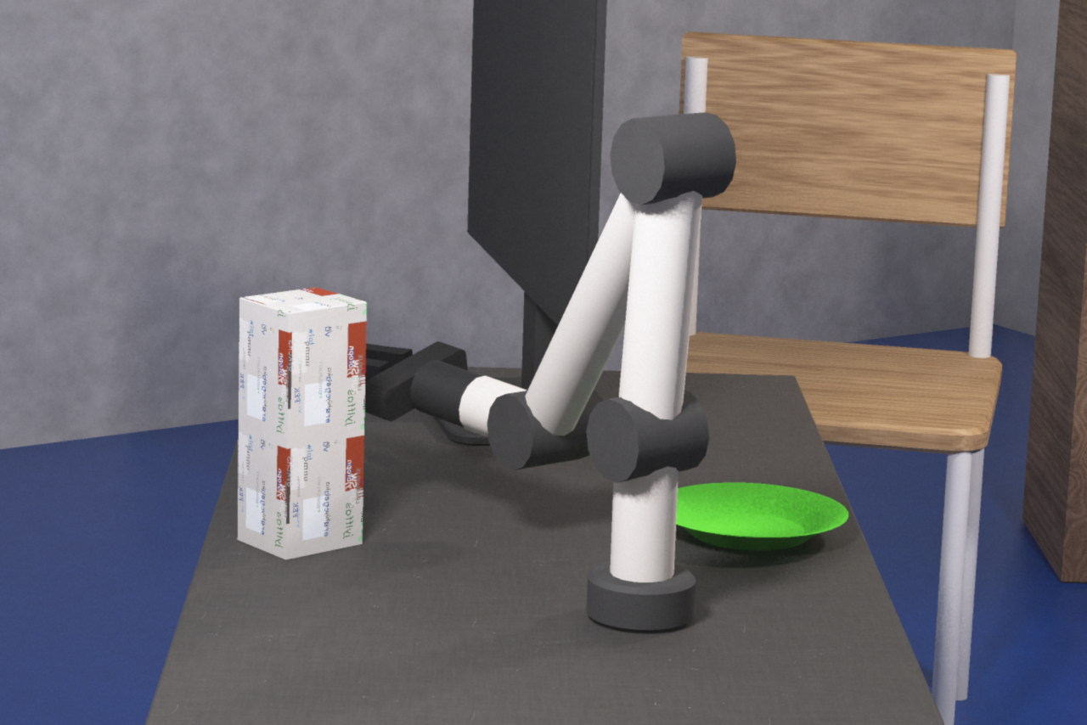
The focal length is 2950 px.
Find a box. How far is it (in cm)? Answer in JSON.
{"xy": [301, 422], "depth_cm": 229.4}
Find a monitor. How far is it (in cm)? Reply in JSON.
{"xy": [536, 157], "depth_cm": 267.5}
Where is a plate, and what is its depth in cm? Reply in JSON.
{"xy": [755, 514], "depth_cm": 246.5}
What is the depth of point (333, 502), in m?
2.331
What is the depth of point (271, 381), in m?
2.295
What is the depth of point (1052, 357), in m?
4.471
